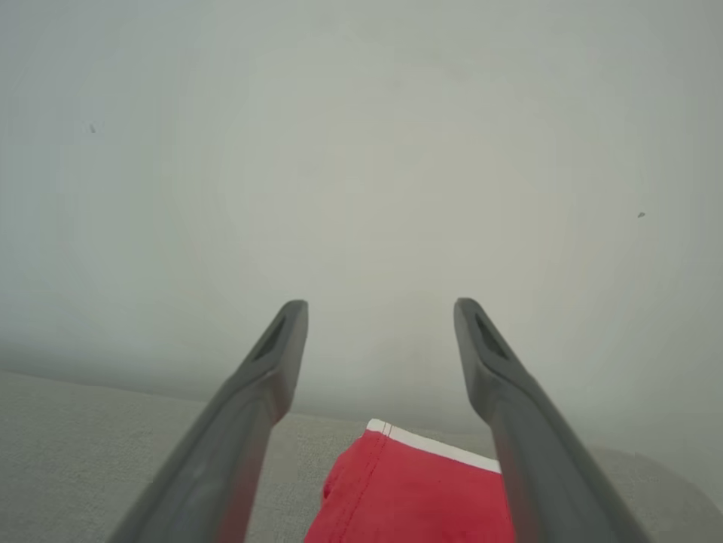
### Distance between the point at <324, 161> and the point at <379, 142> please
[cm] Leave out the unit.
5.5

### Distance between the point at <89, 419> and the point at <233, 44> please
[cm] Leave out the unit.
31.5

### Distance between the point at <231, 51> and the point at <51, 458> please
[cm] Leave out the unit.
33.1

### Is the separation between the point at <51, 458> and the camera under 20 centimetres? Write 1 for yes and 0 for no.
0

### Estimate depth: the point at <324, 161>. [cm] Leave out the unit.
34.9

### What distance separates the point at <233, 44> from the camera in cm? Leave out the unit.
30.7

